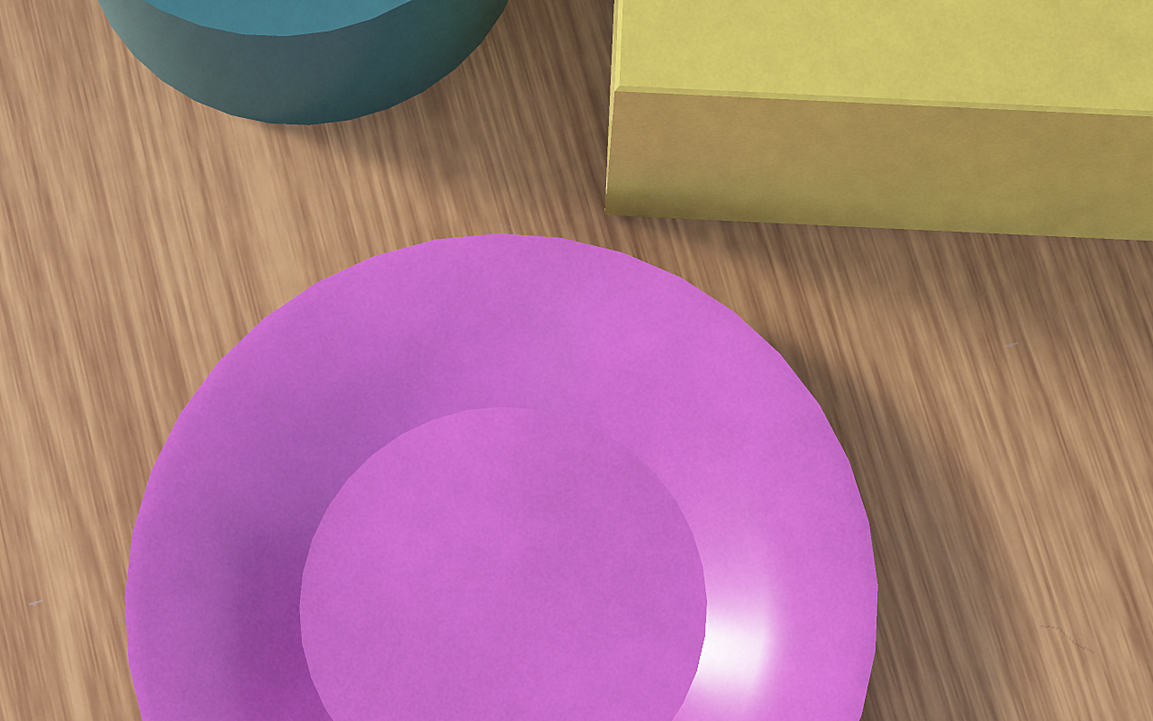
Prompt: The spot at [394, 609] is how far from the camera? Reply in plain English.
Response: Depth: 47.7 cm.

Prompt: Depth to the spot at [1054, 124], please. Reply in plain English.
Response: 44.1 cm, roughly.

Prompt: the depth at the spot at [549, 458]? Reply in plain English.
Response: That's 48.6 cm.

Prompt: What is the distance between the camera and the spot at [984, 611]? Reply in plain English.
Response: Roughly 48.3 cm.

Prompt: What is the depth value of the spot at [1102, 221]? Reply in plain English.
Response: 49.2 cm.

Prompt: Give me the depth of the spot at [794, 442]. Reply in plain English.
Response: It's roughly 47.4 cm from the lens.

